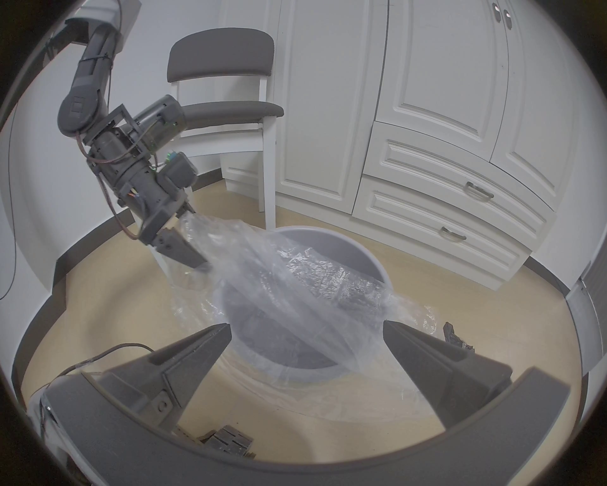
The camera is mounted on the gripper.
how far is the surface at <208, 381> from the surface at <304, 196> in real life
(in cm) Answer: 71.5 cm
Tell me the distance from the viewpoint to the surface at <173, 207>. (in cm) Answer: 15.7 cm
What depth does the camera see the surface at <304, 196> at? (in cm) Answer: 71.9 cm
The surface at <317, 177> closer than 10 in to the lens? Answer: nope
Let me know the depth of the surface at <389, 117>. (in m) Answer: 0.395 m
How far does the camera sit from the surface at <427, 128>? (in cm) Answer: 35.5 cm
